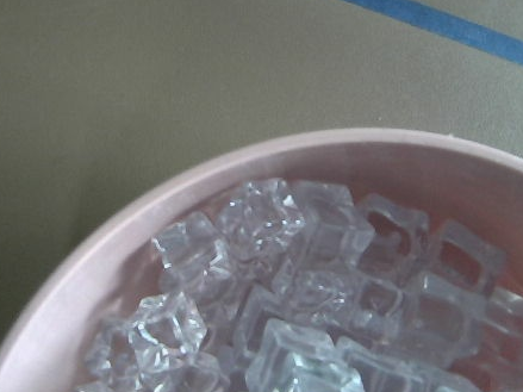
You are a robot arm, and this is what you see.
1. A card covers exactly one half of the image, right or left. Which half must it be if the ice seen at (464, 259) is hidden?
Right.
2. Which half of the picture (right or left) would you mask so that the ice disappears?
Right.
